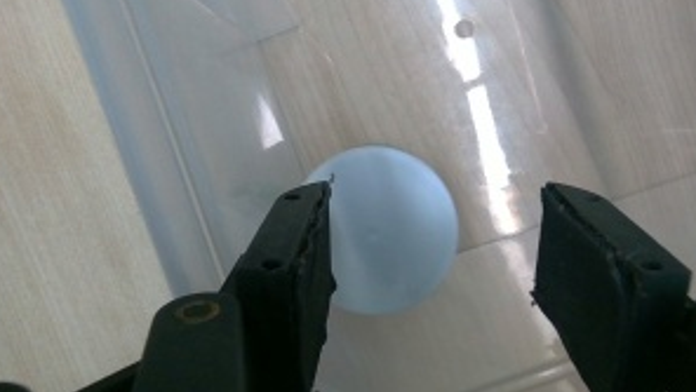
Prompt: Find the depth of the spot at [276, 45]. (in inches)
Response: Estimated at 7 in.

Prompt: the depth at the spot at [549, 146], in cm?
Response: Its depth is about 17 cm.

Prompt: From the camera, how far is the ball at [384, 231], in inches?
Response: Its depth is about 6 in.

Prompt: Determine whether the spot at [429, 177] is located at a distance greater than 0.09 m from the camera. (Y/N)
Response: Y

